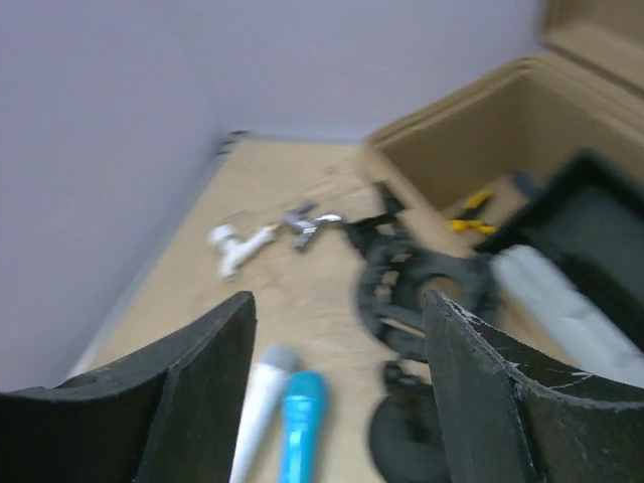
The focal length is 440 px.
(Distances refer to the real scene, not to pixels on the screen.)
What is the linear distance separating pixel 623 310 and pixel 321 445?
0.33 meters

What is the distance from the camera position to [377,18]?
0.57m

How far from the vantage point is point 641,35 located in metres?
0.40

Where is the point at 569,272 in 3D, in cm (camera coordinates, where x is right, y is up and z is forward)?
(23.9, -3.0, 41.1)

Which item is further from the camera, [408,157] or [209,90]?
[209,90]

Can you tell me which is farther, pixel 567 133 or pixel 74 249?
pixel 74 249

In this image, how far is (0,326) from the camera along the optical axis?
22.77 inches

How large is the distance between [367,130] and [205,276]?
0.36 metres

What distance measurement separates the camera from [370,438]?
446 millimetres

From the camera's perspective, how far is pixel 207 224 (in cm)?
72.9

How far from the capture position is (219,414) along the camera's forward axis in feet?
0.34

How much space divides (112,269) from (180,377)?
2.320 ft

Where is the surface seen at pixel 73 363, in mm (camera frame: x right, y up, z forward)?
(-379, -187, 677)

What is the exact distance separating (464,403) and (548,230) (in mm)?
448

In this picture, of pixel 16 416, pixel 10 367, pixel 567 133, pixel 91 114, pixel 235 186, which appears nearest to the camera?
pixel 16 416

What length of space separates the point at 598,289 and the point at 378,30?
42.4cm

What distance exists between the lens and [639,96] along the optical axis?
400 mm

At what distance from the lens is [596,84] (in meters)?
0.43

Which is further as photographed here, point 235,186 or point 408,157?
point 235,186

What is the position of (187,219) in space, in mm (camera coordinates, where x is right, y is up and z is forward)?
(-227, 36, 751)

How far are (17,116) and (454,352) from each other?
2.112 ft

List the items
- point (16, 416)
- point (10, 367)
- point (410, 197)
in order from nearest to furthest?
point (16, 416) < point (410, 197) < point (10, 367)

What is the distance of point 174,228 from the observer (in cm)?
76.6
